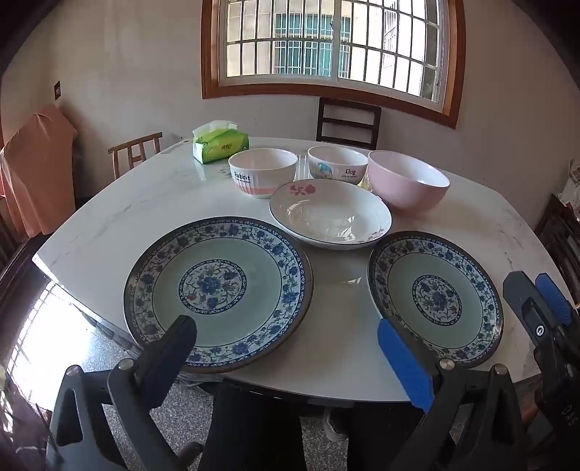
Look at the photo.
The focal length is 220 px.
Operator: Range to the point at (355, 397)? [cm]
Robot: It's 14.2 cm away.
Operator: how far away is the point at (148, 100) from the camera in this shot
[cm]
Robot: I'd estimate 103.0 cm.
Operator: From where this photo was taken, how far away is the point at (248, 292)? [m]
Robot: I'd estimate 0.213 m.
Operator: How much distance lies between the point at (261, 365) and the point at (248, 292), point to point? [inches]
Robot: roughly 2.9 in
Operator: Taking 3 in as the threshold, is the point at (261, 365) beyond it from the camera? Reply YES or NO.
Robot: YES
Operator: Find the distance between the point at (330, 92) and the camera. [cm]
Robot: 94.4 cm, roughly.
